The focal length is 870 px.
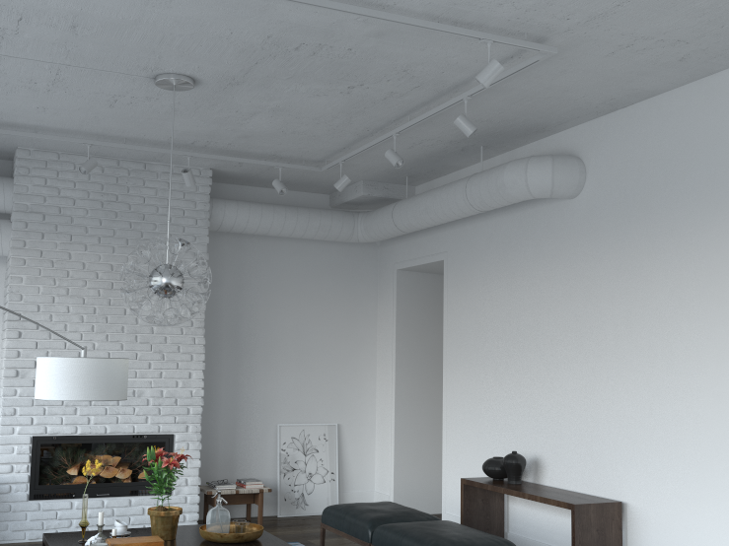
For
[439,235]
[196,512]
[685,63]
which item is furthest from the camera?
[439,235]

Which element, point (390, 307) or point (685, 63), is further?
point (390, 307)

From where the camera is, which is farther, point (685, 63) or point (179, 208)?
point (179, 208)

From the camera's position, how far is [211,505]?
7.84m

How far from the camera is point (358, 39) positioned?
478 cm

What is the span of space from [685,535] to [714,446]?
591 millimetres

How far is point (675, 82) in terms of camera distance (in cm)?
540

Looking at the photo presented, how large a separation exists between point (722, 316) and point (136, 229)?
4.81 m

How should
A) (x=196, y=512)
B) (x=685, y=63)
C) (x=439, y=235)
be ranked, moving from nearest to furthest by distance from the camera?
(x=685, y=63) → (x=196, y=512) → (x=439, y=235)

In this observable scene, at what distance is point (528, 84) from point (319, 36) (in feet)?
4.81

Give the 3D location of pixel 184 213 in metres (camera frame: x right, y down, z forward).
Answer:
(-1.60, -0.53, 7.78)

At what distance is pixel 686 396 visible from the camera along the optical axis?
17.3ft

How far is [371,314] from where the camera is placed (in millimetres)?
9130

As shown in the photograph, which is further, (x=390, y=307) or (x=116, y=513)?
(x=390, y=307)

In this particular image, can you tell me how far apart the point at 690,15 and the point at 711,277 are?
157cm

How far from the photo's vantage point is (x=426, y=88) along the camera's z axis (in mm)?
5578

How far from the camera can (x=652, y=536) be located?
17.9 ft

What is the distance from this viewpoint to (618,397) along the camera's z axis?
19.0 ft

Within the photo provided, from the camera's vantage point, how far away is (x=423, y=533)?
205 inches

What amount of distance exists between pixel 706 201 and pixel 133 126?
407 cm

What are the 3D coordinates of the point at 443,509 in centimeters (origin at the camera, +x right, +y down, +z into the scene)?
(70, 209, 773)

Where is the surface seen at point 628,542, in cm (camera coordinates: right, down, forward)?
(170, 173, 563)

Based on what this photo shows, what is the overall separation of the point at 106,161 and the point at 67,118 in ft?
3.73
